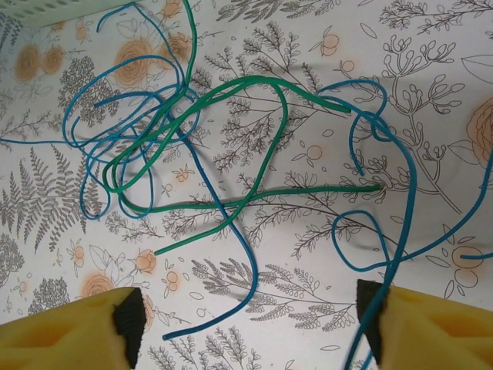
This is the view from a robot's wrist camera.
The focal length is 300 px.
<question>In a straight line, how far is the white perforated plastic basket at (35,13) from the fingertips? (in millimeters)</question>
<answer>330</answer>
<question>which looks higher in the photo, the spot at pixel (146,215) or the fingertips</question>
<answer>The spot at pixel (146,215).</answer>
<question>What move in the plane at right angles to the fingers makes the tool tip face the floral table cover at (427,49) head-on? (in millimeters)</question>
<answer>97 to the right, then 70 up</answer>
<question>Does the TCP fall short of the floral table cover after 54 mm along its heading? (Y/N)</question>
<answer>Y.</answer>
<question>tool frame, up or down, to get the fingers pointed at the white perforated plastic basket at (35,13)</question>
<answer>up</answer>
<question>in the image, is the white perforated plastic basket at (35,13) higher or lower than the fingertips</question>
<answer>Higher.</answer>
